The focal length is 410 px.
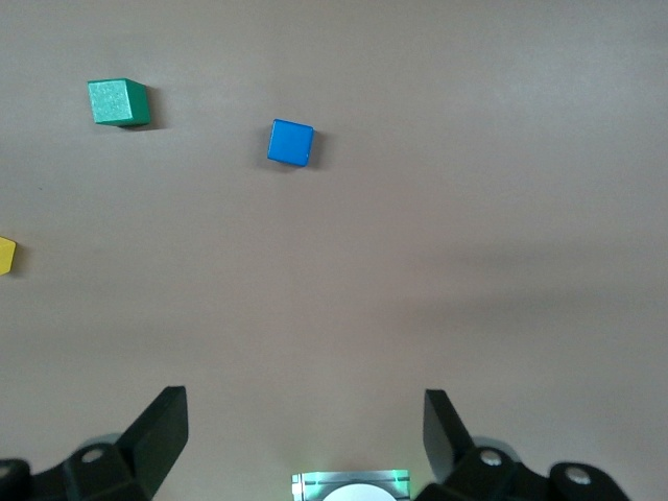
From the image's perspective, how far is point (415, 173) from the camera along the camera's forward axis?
557 mm

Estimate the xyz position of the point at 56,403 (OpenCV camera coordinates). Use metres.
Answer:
(-0.444, 0.240, 0.635)

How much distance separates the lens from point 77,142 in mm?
545

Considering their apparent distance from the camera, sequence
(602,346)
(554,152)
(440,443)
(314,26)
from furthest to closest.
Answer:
(602,346)
(554,152)
(314,26)
(440,443)

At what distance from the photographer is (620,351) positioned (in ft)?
2.03

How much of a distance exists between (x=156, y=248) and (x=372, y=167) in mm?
329

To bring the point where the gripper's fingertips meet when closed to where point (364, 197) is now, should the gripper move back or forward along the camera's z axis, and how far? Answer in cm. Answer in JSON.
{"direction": "forward", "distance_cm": 40.1}

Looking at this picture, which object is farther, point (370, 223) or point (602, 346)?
point (602, 346)

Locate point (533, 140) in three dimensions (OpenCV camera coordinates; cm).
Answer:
(26.9, -15.3, 54.7)

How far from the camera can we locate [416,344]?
24.19 inches

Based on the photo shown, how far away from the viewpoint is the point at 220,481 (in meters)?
0.67

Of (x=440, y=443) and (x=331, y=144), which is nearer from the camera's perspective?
(x=440, y=443)

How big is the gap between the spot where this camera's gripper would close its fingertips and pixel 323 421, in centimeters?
52.4

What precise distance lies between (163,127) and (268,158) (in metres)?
0.16

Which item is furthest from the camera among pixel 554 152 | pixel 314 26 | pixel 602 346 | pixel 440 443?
pixel 602 346

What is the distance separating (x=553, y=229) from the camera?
575 millimetres

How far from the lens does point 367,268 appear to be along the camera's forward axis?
1.926 ft

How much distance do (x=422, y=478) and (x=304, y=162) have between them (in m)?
0.55

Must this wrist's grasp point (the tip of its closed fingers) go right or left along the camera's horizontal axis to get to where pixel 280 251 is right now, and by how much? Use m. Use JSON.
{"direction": "left", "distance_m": 0.070}

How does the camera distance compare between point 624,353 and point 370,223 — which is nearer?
point 370,223

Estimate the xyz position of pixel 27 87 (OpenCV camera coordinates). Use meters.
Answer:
(-0.408, -0.218, 0.528)

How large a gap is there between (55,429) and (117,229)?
35.6 cm

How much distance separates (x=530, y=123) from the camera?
542mm

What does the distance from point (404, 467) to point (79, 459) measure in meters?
0.66

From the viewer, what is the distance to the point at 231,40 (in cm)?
51.8

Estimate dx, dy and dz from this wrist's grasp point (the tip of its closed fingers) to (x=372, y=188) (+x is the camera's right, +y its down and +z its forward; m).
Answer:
(0.060, -0.148, 0.398)

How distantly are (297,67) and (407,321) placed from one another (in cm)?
38.9
